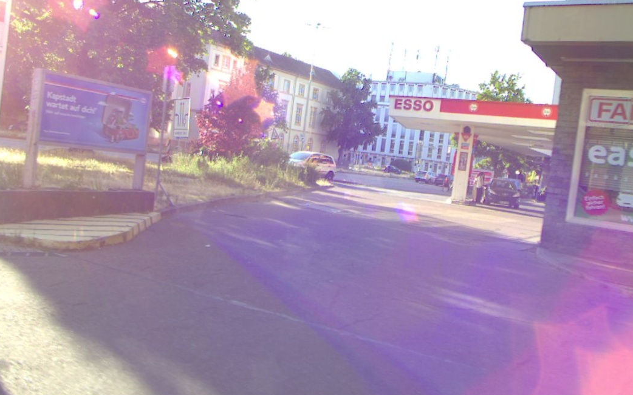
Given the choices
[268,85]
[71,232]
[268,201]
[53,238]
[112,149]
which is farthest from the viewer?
[268,85]

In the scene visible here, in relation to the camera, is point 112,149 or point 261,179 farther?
point 261,179

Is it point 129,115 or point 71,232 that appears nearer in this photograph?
point 71,232

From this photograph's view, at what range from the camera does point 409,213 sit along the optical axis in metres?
17.8

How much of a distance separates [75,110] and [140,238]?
1978 mm

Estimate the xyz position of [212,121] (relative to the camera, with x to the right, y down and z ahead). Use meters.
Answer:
(-3.95, -2.80, 22.58)

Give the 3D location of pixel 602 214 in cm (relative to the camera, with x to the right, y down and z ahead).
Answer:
(516, 29, 1092)

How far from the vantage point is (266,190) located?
17.6 m

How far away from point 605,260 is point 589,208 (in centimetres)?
93

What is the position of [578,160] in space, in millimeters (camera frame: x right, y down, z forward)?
(4801, -668, 11093)

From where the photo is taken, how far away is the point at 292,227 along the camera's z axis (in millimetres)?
10382

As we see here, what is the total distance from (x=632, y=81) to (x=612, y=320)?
600cm

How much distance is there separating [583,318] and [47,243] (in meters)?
5.58

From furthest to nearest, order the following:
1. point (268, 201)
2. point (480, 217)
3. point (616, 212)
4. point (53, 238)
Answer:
1. point (480, 217)
2. point (268, 201)
3. point (616, 212)
4. point (53, 238)

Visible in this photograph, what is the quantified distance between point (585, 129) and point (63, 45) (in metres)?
15.2

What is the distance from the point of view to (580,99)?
11.1 m

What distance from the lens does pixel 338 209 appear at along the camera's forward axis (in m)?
16.3

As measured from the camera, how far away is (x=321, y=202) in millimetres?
17308

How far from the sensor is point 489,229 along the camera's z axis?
16.1 m

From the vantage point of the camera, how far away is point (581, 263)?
32.6 ft

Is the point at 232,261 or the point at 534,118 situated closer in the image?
the point at 232,261

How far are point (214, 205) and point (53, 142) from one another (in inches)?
189

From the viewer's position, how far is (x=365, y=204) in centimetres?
1939
